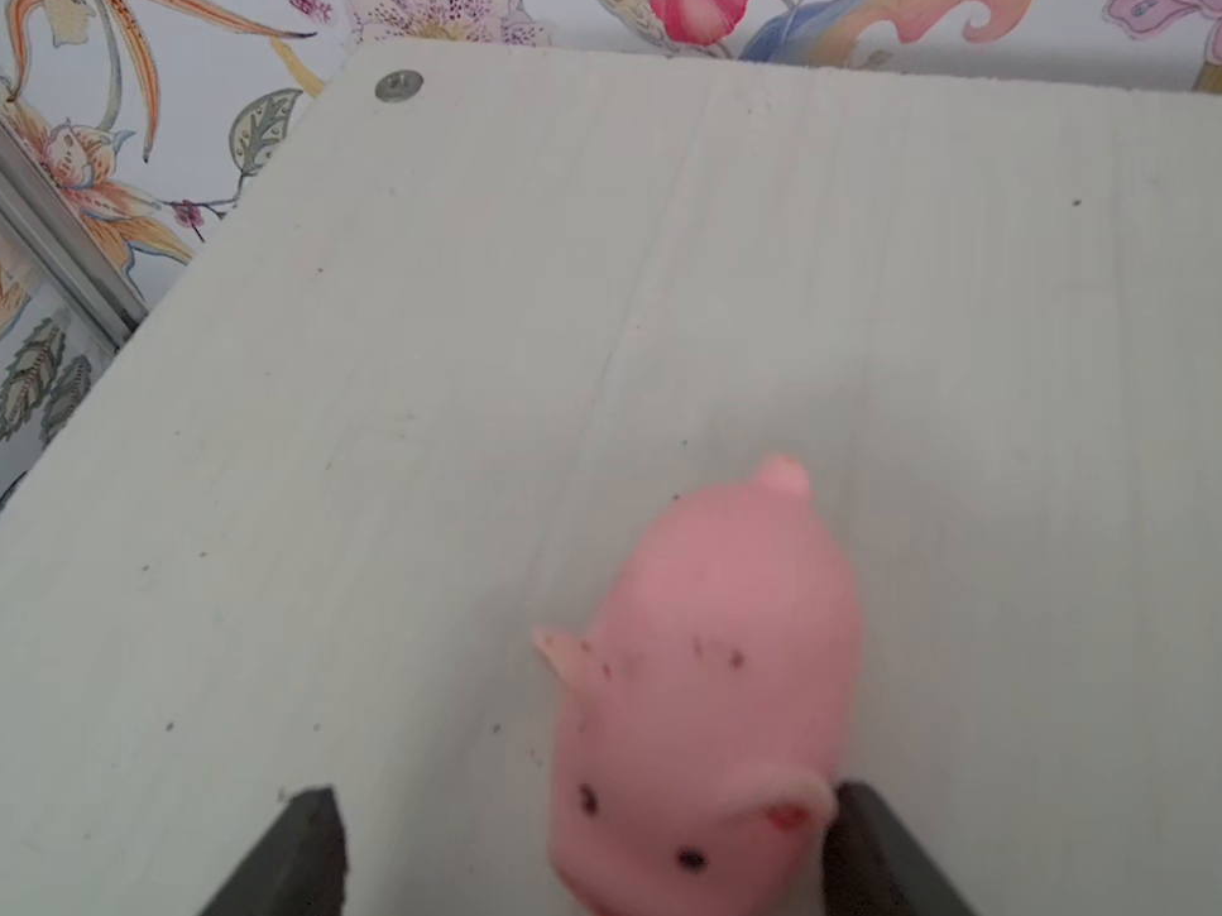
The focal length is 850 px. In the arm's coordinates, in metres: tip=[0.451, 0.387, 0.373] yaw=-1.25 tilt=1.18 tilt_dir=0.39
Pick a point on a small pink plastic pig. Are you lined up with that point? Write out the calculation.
Small pink plastic pig: pixel (677, 876)
Where the gripper would land, going straight down: (567, 831)
Offset right in the picture ≈ 0.012 m
Offset up in the picture ≈ -0.006 m
Picture right, in the arm's axes = (cos(yaw), sin(yaw)) = (cos(-1.25), sin(-1.25)) = (0.315, -0.949)
Picture up, in the arm's axes = (-sin(yaw), cos(yaw)) = (0.949, 0.315)
Move = offset right × picture right + offset up × picture up = 0.012 × (0.315, -0.949) + (-0.006) × (0.949, 0.315) = (-0.002, -0.013) m
New position = tip + move = (0.451, 0.387) + (-0.002, -0.013) = (0.449, 0.374) m
Length of the move = √((-0.002)² + (-0.013)²) = 0.013 m
Lined up (within 0.02 m)? 0.013 < 0.02, so yes
